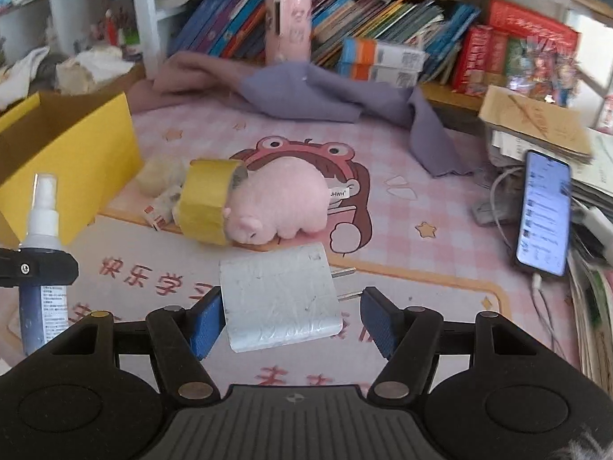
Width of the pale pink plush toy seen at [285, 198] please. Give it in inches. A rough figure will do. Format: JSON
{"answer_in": 4}
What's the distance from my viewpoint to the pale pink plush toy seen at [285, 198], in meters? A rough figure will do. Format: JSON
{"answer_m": 0.31}
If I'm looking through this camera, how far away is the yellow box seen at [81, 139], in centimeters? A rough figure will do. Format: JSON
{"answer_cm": 32}
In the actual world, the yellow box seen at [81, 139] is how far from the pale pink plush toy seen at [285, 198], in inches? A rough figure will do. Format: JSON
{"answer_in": 10}
